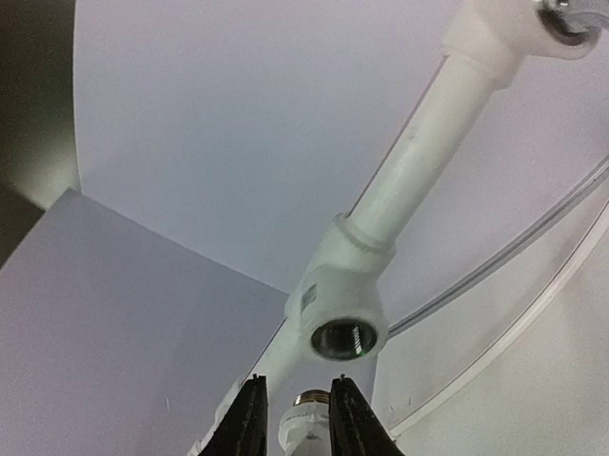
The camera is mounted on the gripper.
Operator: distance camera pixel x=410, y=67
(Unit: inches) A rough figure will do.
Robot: Its depth is about 15in.
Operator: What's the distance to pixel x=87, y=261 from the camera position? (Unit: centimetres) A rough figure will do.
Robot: 69cm, roughly.
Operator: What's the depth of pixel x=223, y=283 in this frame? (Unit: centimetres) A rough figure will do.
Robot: Roughly 82cm.
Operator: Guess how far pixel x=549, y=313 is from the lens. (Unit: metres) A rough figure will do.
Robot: That's 0.38m.
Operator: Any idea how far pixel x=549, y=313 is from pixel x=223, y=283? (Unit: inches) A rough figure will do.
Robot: About 28in apart.
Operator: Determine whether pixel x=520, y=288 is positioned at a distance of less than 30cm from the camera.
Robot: No
